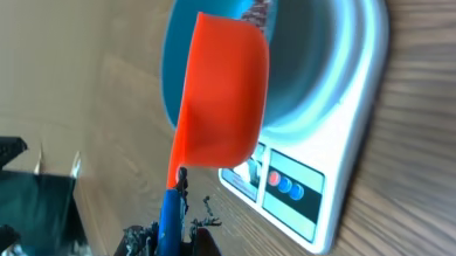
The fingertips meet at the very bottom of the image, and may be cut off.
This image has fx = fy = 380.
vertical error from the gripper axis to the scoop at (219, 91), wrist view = up 0.021m
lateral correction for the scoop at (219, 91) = right 0.013m
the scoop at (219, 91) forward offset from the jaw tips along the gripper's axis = 0.051m
